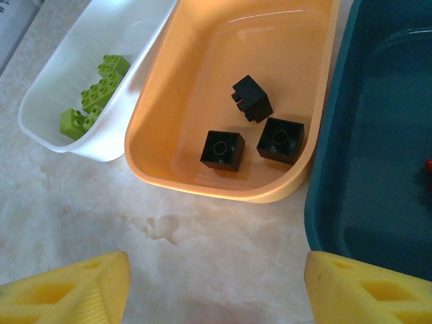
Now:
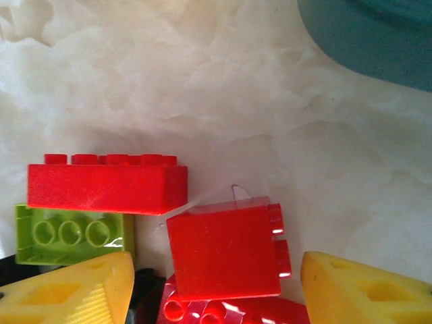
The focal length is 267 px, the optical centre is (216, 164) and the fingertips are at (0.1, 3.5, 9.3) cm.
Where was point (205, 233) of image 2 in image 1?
out of view
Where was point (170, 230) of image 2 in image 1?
out of view
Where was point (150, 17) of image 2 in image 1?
[238, 234]
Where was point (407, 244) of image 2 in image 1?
out of view
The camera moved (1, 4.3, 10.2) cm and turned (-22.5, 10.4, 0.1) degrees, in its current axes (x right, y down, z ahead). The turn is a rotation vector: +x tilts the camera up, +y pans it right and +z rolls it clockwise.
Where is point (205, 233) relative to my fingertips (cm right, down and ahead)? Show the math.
Same point in image 1: out of view, so can't triangulate
Estimated depth ≈ 9.7 cm
Right of the camera = (x − centre x) × depth / focal length = (205 − 216) × 9.7 / 267 = -0.4 cm
Down from the camera = (y − centre y) × depth / focal length = (233 − 164) × 9.7 / 267 = 2.5 cm
Offset = (right, down, depth) − fingertips = (-0.4, 2.5, 9.7) − (0.1, 3.5, 9.3) = (-0.5, -1.0, 0.4) cm
Between the fingers? maybe
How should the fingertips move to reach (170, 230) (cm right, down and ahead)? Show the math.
Same point in image 1: out of view, so can't triangulate
Estimated depth ≈ 10.0 cm
Right of the camera = (x − centre x) × depth / focal length = (170 − 216) × 10.0 / 267 = -1.7 cm
Down from the camera = (y − centre y) × depth / focal length = (230 − 164) × 10.0 / 267 = 2.5 cm
Offset = (right, down, depth) − fingertips = (-1.7, 2.5, 10.0) − (0.1, 3.5, 9.3) = (-1.8, -1.0, 0.7) cm
Between the fingers? maybe
